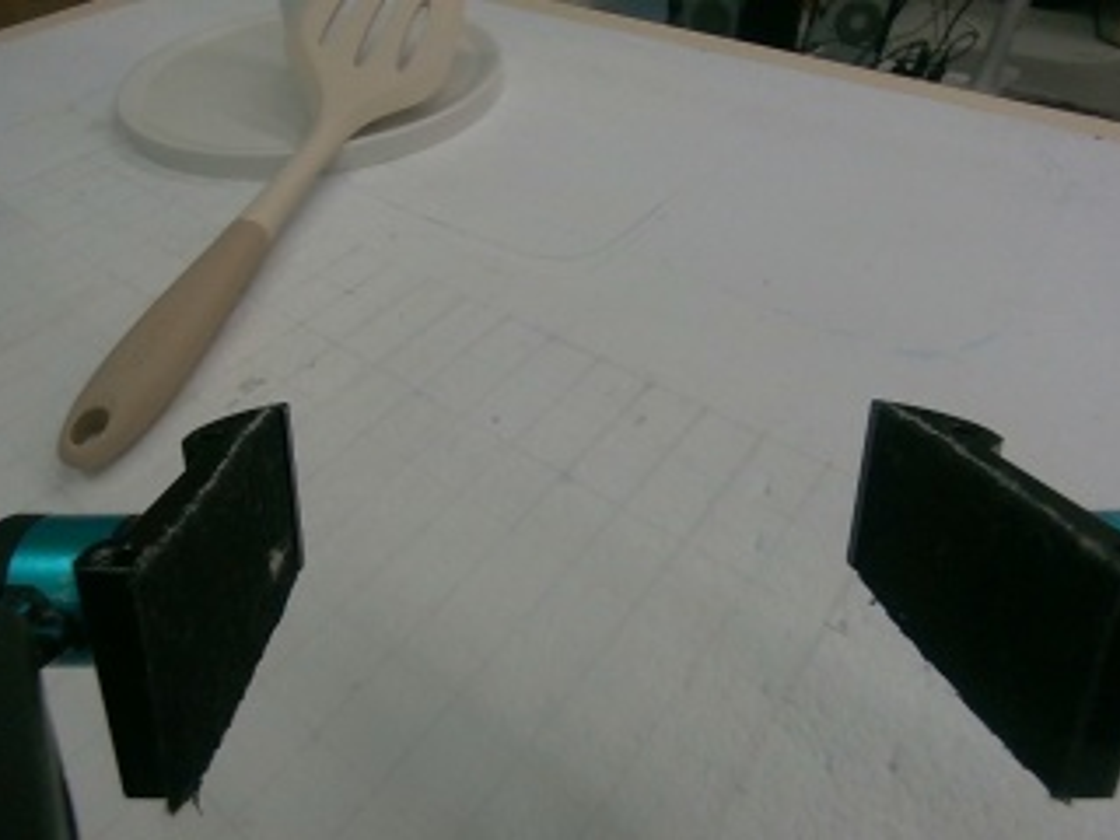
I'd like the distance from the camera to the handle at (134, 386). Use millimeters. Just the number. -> 234
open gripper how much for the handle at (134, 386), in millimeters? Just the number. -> 22
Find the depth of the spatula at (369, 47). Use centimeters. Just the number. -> 35.9
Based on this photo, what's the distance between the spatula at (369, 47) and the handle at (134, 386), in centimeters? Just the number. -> 21.4
